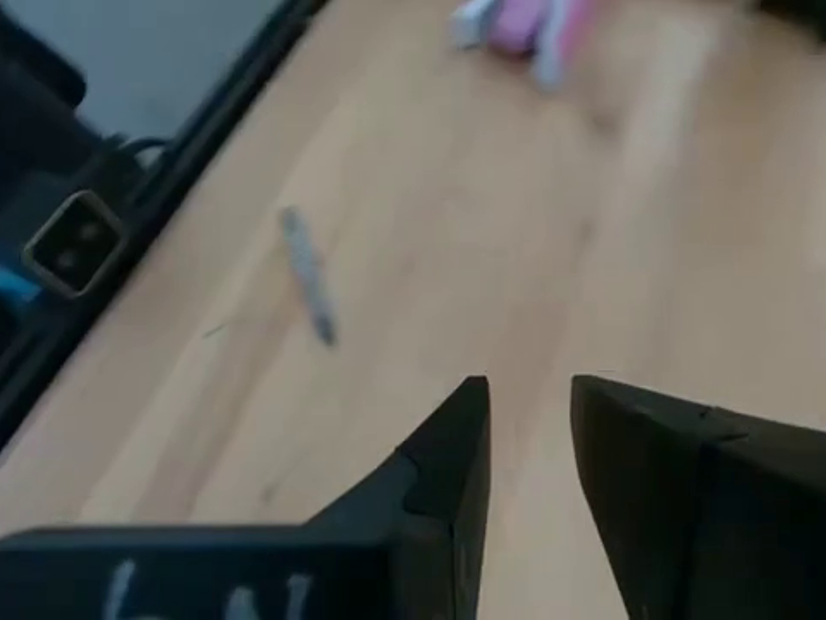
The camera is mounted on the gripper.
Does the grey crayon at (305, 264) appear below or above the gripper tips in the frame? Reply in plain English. The grey crayon at (305, 264) appears above the gripper tips in the frame.
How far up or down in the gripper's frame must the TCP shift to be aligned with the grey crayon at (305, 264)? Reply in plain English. It's 1.4 inches down.
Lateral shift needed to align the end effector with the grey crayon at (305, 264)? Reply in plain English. Just about 4.6 inches left.
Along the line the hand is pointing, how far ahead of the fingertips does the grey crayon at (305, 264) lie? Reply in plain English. 8.6 inches ahead.
